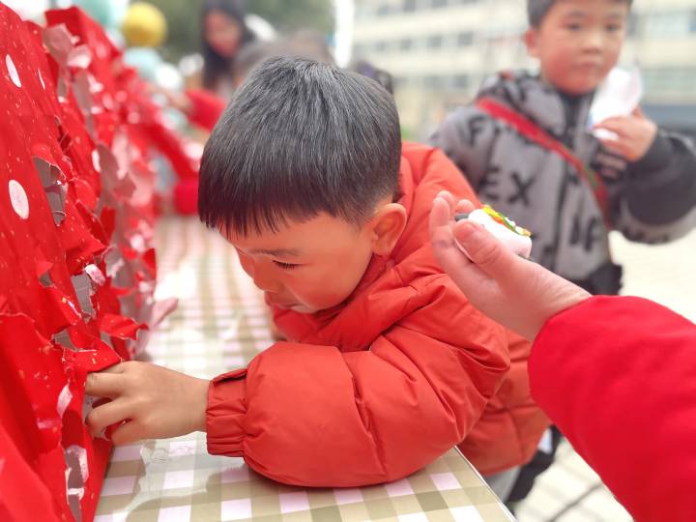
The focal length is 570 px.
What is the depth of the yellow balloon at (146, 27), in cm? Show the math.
Edge pixels: (120, 24), (167, 24)
Actual size ≈ 14.2 cm
Size in the image = 167 - 120 = 47 px
Distance = focal length · actual size / size in the image = 570 · 14.2 / 47 = 172.2 cm
